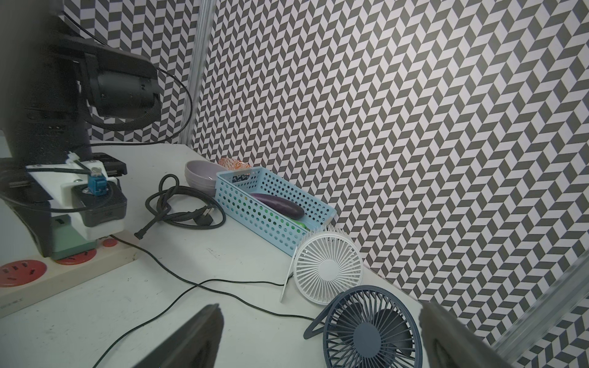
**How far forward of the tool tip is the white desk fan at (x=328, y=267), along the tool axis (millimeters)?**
218 millimeters

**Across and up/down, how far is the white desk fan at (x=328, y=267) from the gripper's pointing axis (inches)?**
right: 1.3 inches, then down: 7.8 inches

